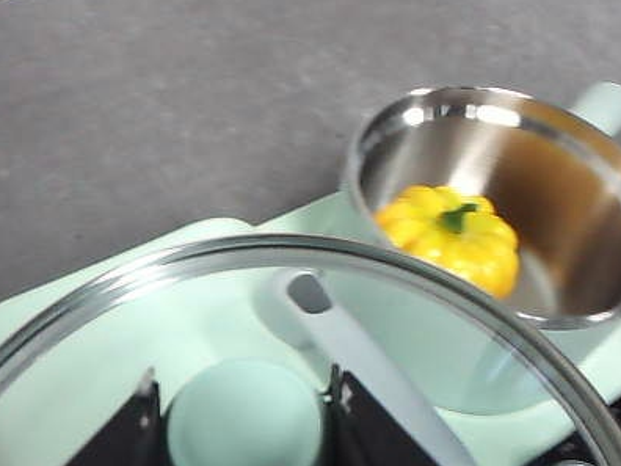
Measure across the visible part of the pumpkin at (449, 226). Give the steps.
Real size ~ 7.4 cm
Endpoints: (395, 199), (520, 263)
Size in the image = sqrt((520 - 395)**2 + (263 - 199)**2) = 140 px
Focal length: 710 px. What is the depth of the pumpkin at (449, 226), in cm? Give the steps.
Distance = focal length * real size / size in the image = 710 * 7.4 / 140 = 37.5 cm
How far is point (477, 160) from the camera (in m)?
0.415
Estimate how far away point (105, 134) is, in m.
0.548
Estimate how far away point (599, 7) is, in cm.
74.0
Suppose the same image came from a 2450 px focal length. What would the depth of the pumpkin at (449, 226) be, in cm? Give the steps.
Distance = focal length * real size / size in the image = 2450 * 7.4 / 140 = 129.5 cm
